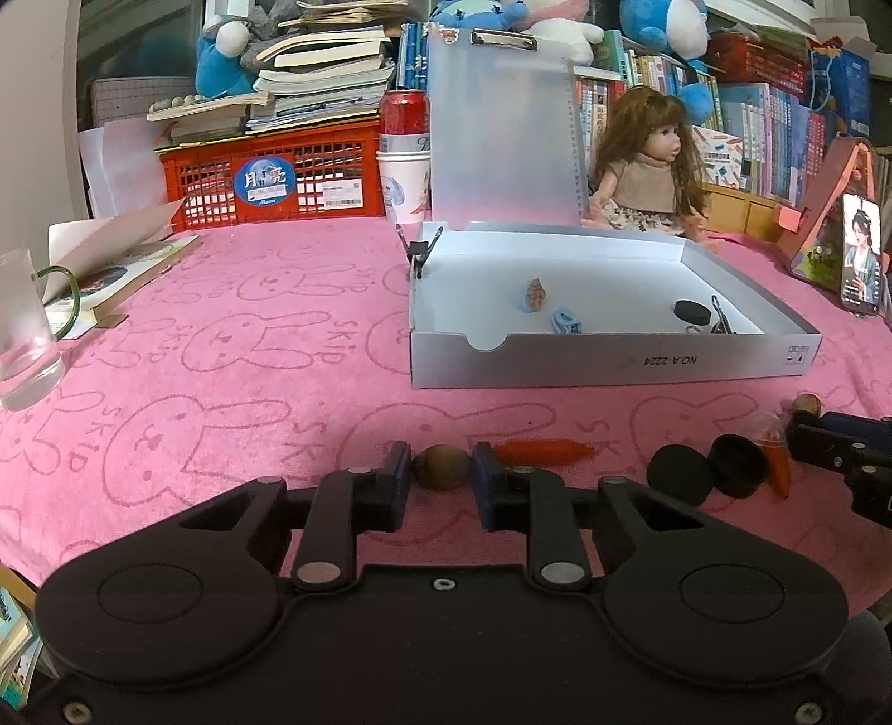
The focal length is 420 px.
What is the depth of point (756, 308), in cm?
29.6
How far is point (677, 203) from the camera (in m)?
0.512
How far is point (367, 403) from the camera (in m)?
0.214
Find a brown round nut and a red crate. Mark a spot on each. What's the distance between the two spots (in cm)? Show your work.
Brown round nut: at (442, 469), depth ≈ 16.4 cm
Red crate: at (268, 179), depth ≈ 56.6 cm
Gap across the image ≈ 41.4 cm
Depth gap = 56.6 - 16.4 = 40.2 cm
Straight-line distance = sqrt(gap across the image^2 + depth gap^2) = sqrt(41.4^2 + 40.2^2) = 57.7 cm
